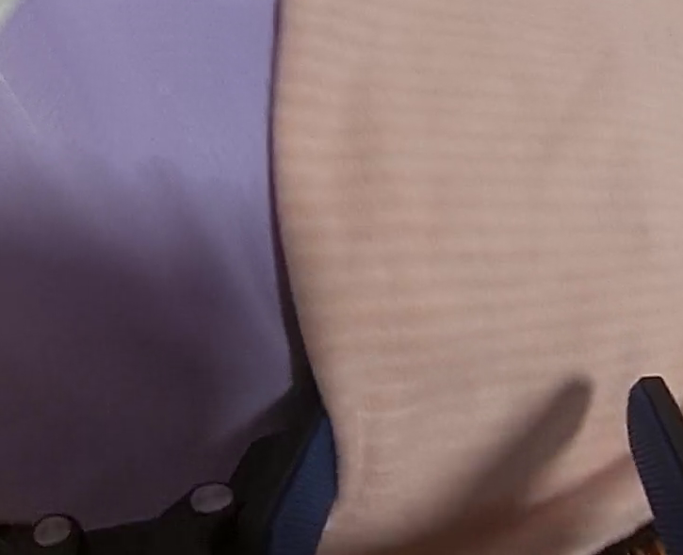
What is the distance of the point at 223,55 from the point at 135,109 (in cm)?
2.1

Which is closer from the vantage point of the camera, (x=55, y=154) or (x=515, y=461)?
(x=55, y=154)

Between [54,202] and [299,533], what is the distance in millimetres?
68

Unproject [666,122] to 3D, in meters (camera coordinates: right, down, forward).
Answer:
(0.093, -0.046, 0.144)

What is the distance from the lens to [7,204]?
89 millimetres

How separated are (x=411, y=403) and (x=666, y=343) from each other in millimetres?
76

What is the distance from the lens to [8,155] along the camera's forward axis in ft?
0.297

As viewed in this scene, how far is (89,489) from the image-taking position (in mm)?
92

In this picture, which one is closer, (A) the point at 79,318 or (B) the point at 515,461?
(A) the point at 79,318

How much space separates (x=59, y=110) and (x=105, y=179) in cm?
1.6

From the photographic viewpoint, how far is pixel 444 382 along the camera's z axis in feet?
0.365

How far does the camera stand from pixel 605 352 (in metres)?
0.126

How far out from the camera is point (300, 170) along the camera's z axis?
10.6 centimetres

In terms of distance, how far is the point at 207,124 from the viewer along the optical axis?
0.342 feet

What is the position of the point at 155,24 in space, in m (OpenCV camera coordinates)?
(-0.040, -0.048, 0.104)

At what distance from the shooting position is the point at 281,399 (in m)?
0.104
